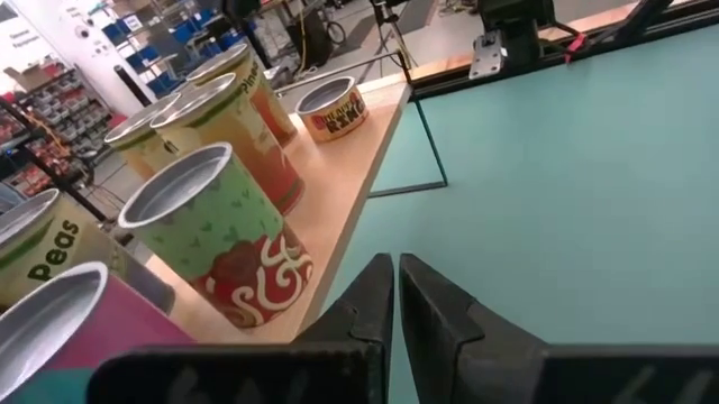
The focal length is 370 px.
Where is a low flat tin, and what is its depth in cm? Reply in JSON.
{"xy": [333, 109], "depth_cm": 32.9}
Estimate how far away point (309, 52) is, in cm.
435.1
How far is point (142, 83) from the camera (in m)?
4.924
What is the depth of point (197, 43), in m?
4.908
